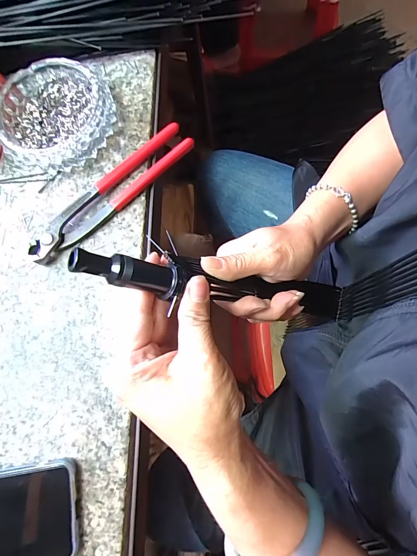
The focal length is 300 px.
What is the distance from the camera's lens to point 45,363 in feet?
0.93

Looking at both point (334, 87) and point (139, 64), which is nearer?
point (139, 64)

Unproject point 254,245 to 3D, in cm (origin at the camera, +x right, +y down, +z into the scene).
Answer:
(3.6, -2.5, 23.3)

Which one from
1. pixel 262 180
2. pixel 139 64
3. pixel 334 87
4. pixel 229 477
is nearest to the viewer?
pixel 229 477

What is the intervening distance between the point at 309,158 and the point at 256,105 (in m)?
0.25

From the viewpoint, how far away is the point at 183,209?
102.4cm

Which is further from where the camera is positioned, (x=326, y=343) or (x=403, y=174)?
(x=326, y=343)

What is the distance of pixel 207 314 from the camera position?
18.9 centimetres

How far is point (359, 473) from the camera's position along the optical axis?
27.6 centimetres

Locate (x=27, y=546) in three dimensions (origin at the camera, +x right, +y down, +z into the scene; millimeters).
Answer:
(-144, 214, 240)

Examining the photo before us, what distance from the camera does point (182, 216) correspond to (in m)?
1.01

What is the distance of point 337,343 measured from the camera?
1.016 ft

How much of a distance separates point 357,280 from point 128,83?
33.5 cm

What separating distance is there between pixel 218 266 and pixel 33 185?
0.24 m

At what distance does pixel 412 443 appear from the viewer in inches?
6.39

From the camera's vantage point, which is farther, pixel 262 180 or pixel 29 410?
pixel 262 180

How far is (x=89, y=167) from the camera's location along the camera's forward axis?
32.8cm

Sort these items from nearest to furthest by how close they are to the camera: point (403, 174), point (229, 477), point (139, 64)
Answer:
point (229, 477) → point (403, 174) → point (139, 64)

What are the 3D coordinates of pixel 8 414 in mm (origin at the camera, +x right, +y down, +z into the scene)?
(-185, 126, 278)

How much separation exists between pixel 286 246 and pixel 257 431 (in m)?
0.26

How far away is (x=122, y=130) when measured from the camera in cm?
33.2

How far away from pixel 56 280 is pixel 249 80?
993 mm

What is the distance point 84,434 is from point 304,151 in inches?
41.94
